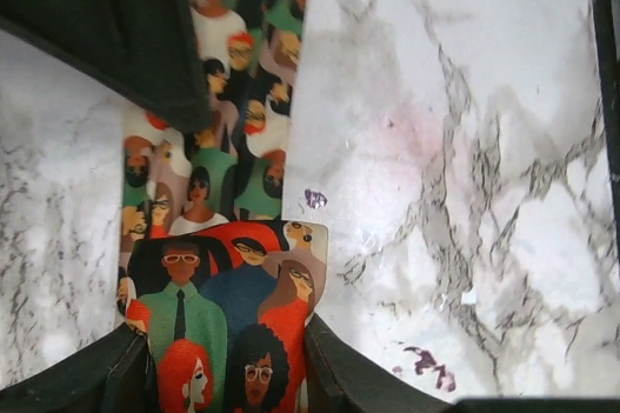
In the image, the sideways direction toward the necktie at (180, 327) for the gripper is left.
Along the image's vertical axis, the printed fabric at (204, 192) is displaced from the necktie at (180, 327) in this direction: up.
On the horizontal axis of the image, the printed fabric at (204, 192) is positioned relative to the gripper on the left.
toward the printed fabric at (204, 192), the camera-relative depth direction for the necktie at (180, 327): farther
